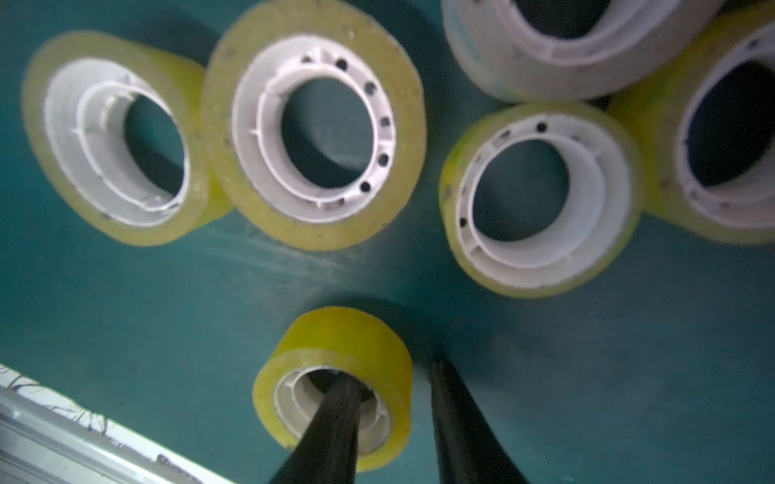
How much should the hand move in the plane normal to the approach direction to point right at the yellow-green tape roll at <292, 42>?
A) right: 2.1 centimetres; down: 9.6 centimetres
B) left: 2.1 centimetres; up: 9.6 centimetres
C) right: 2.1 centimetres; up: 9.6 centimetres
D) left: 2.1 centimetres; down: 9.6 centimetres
B
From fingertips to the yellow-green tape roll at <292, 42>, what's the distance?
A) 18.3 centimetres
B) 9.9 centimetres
B
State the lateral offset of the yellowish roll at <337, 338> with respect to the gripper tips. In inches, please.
Left: 0.6 inches
